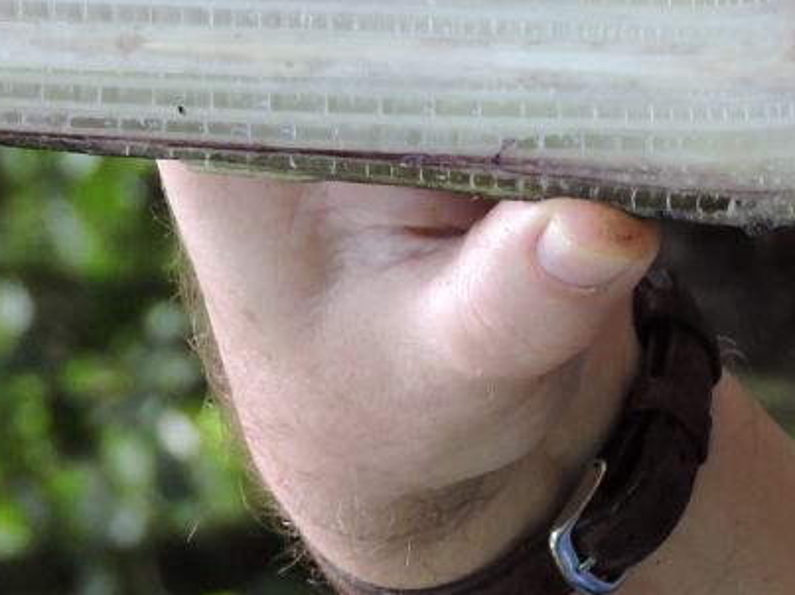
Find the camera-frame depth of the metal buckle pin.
Approx. 18.0 inches.
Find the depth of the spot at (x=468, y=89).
Approx. 16.5 inches.
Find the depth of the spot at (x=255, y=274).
Approx. 17.8 inches.
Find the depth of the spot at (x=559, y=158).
Approx. 16.4 inches.
